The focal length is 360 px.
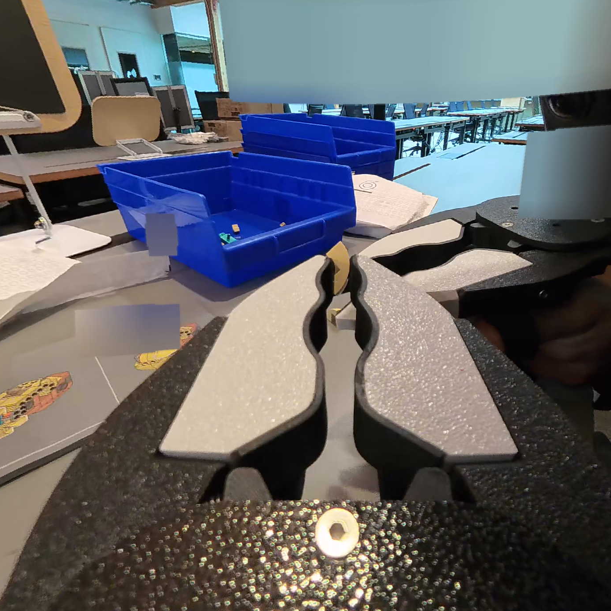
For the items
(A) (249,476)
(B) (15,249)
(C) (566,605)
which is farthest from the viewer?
(B) (15,249)

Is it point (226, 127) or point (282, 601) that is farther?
point (226, 127)

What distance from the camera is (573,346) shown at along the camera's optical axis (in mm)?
180

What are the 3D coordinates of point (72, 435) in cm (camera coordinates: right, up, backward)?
(-13.6, -7.6, -23.3)

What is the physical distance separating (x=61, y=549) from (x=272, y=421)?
0.034 meters

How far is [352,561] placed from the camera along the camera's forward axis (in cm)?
4.8

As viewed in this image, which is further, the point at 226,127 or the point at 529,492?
the point at 226,127

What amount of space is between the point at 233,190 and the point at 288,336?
2.000 feet

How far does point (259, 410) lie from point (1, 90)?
0.633 metres

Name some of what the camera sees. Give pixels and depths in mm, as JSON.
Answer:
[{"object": "slick blue bin", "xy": [239, 214], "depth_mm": 634}]

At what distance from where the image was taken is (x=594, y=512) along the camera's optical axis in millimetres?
52

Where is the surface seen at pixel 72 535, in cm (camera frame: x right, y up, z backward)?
(-3.3, -3.3, -5.8)

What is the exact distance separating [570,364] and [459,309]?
9.9 cm

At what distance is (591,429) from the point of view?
0.674ft

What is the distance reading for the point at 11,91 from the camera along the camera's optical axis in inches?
19.50

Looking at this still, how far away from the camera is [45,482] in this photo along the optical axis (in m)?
0.211

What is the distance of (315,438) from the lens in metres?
0.075

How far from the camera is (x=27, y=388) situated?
27.2cm
